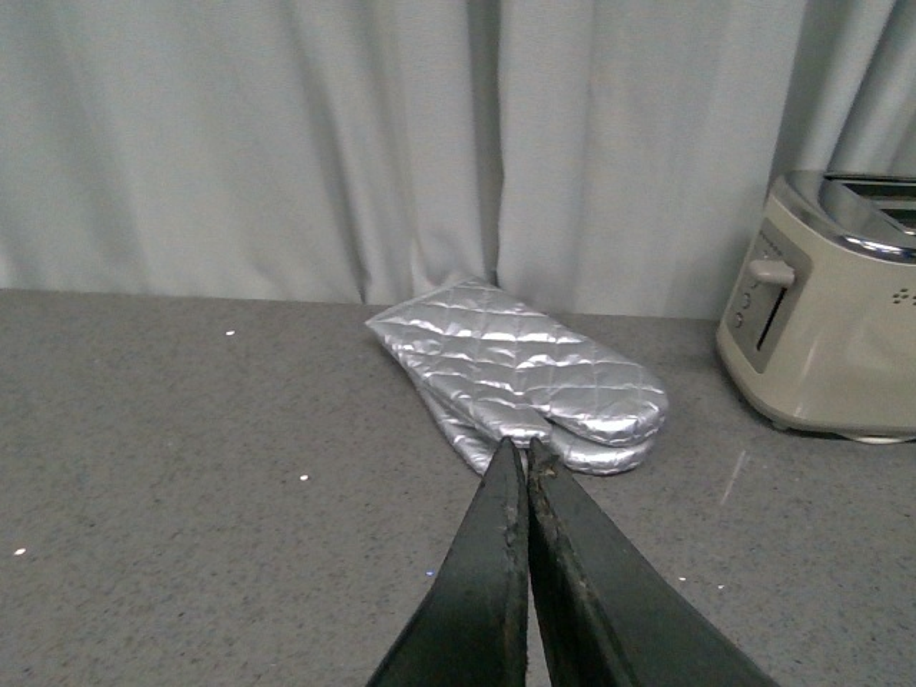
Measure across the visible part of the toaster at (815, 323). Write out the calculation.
True size ≈ 22.3 cm
Edges: (815, 172), (815, 431)
Apparent size = 431 - 172 = 259 px
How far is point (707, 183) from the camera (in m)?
0.548
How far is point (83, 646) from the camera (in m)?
0.329
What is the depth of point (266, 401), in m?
0.510
